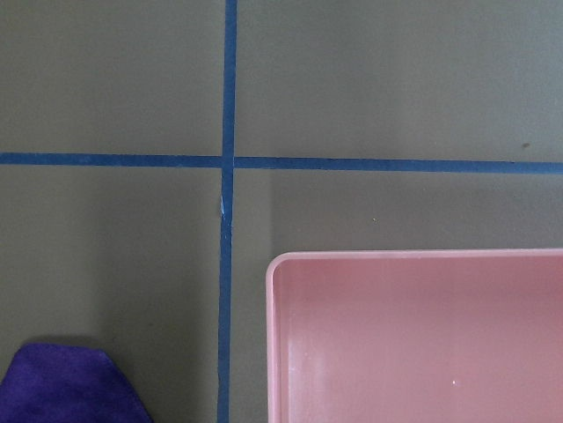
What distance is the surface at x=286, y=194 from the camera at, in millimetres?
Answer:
Roughly 356 mm.
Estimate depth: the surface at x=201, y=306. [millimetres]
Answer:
353 mm from the camera.
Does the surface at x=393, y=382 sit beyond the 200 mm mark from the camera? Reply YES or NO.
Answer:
YES
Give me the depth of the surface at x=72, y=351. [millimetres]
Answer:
348 mm.
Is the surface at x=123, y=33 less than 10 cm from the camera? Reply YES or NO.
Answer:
NO
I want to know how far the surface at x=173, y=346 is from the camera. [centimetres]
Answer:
It's roughly 35.2 cm from the lens.
